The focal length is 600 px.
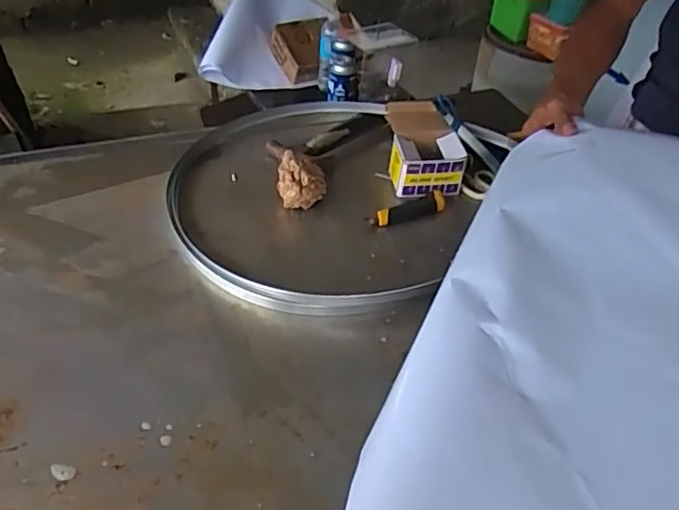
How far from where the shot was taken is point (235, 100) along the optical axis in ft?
7.066

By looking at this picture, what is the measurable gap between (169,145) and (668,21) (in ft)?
3.044

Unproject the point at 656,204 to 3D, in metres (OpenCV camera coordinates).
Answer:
(0.370, -0.060, 0.698)

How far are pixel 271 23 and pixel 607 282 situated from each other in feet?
4.771

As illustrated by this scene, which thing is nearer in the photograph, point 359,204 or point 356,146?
point 359,204

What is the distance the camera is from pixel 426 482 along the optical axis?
0.491 meters

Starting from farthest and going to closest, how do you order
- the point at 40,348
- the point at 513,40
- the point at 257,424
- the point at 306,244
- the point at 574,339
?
the point at 513,40 > the point at 306,244 > the point at 40,348 > the point at 257,424 > the point at 574,339

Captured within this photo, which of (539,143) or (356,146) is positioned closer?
(539,143)

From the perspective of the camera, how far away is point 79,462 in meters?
0.651

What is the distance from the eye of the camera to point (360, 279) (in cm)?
87.9

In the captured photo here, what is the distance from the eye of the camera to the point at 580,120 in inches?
31.75

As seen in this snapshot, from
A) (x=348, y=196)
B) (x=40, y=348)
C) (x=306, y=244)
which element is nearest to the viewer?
(x=40, y=348)

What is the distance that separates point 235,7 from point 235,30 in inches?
3.17

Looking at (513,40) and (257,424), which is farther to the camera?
(513,40)

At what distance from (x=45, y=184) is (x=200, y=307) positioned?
1.442 ft

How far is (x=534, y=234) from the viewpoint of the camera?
2.250ft

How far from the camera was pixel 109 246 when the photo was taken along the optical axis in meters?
0.930

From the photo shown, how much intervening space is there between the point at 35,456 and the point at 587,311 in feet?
2.022

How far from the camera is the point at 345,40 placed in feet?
4.988

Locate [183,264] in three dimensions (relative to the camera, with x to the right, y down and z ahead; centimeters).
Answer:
(-23.5, 1.4, 89.8)

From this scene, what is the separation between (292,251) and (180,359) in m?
0.253

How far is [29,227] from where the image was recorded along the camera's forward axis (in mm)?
955

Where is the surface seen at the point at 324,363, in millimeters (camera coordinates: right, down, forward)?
(-19, 140, 772)
